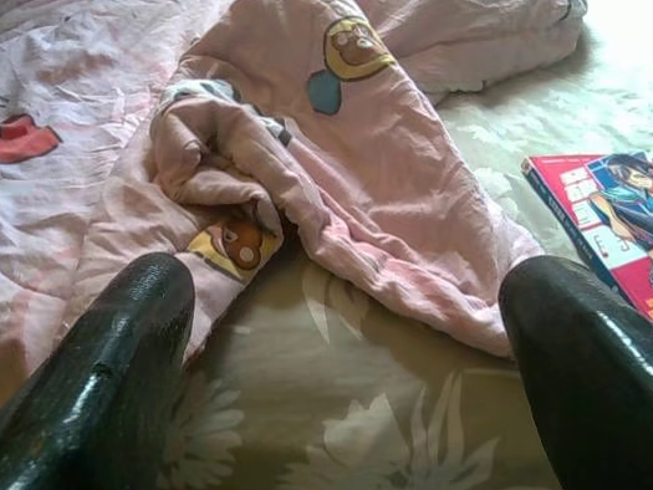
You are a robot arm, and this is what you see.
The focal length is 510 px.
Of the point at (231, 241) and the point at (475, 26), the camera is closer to the point at (231, 241).
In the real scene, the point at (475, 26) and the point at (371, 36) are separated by 16 centimeters, point to point.
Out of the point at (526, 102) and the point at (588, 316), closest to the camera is the point at (588, 316).
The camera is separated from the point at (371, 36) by 37 centimeters.
